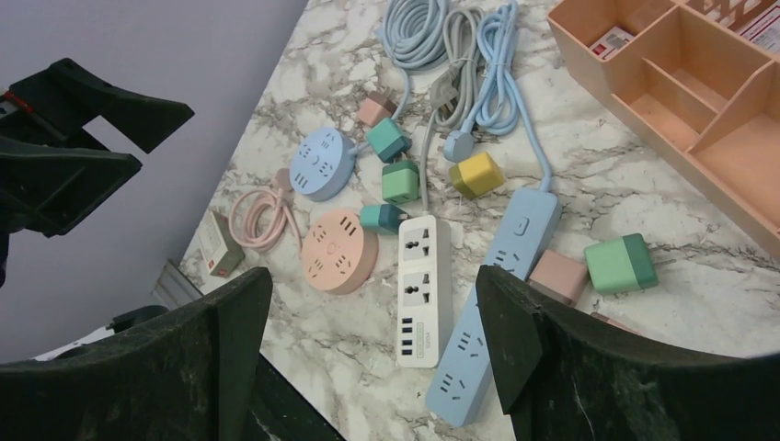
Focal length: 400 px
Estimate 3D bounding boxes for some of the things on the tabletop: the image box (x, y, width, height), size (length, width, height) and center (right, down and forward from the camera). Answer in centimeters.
1. yellow cube: [449, 153, 55, 45], [4.6, 2.6, 4.2], [9.5, -4.5, 42.4] cm
2. white power strip: [396, 215, 57, 153], [15.4, 5.3, 3.1], [4.1, 7.5, 42.4] cm
3. teal plug adapter: [360, 204, 49, 31], [4.6, 2.8, 4.2], [-0.5, 0.3, 48.1] cm
4. green cube: [382, 160, 37, 45], [4.5, 4.3, 2.7], [1.6, -4.4, 49.4] cm
5. pink round power socket: [302, 209, 76, 86], [10.5, 10.2, 3.0], [-6.1, 4.4, 51.5] cm
6. green cube: [366, 118, 45, 46], [4.2, 4.1, 3.9], [0.3, -9.9, 51.8] cm

